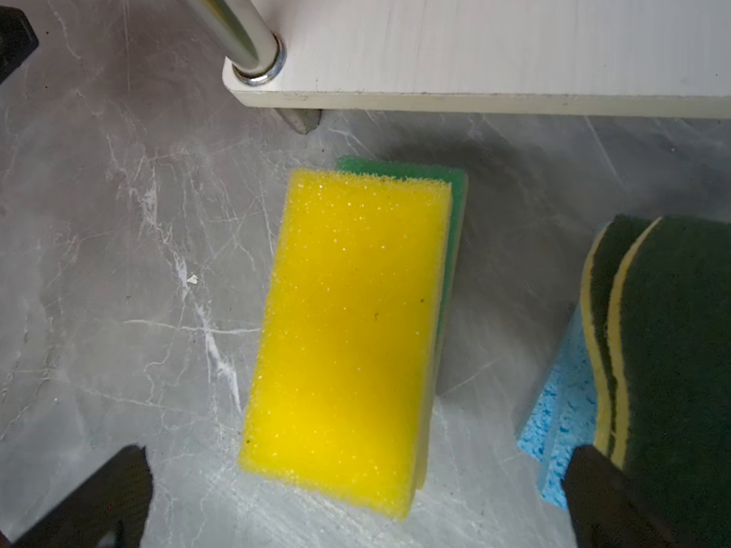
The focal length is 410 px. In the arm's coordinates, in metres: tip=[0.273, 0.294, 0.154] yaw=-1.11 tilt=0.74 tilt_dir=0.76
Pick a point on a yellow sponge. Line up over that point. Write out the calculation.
Yellow sponge: pixel (341, 392)
Where the gripper would land: (400, 421)
Error right in the image: about -0.021 m
Error up in the image: about 0.008 m
Image right, in the arm's axes = (cos(yaw), sin(yaw)) = (cos(-1.11), sin(-1.11)) = (0.445, -0.896)
Image up, in the arm's axes = (-sin(yaw), cos(yaw)) = (0.896, 0.445)
Move = error right * image right + error up * image up = -0.021 * (0.445, -0.896) + 0.008 * (0.896, 0.445) = (-0.002, 0.022) m
Target = tip + move = (0.273, 0.294) + (-0.002, 0.022) = (0.271, 0.316) m
Distance to move = sqrt((-0.002)^2 + 0.022^2) = 0.022 m
Already lined up (within 0.02 m)? 0.022 >= 0.02, so no
